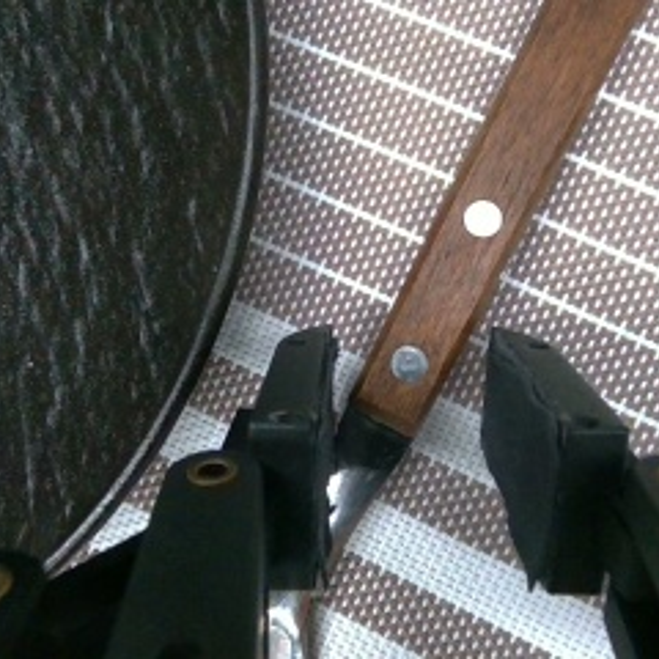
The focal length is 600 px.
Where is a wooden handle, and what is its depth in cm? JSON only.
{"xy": [484, 179], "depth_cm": 9.0}
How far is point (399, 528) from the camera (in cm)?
11.6
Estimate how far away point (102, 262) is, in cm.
10.8
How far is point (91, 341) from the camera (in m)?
0.106
